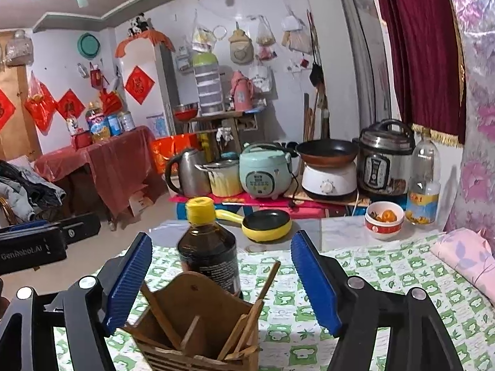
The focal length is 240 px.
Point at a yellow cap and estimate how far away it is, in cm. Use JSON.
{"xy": [201, 208], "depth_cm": 26.4}
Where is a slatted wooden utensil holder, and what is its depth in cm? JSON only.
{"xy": [203, 313], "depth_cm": 25.0}
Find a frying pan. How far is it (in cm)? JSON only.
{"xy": [264, 225], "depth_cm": 66.4}
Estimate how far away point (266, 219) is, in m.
0.699
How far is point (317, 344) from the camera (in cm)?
28.5
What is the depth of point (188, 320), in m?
0.259
